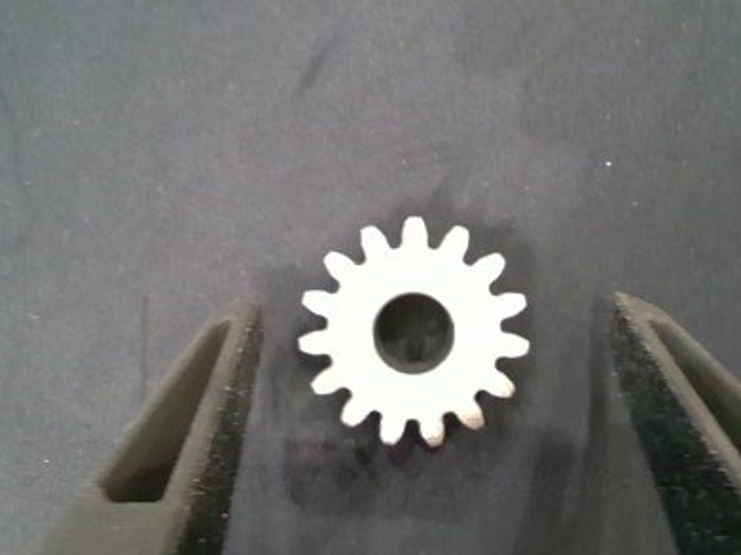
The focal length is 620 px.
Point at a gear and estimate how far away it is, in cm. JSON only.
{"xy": [414, 340], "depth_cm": 13.6}
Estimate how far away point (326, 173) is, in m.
0.14
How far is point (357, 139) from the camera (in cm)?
13.5
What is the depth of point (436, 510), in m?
0.14
